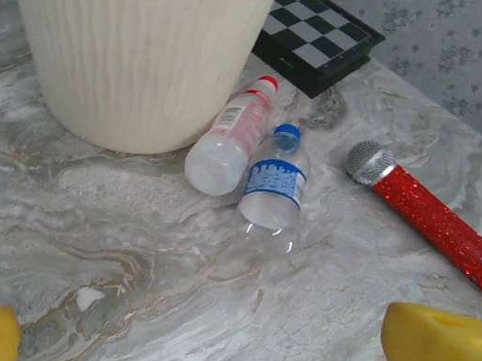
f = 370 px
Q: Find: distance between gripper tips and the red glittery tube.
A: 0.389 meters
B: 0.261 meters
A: A
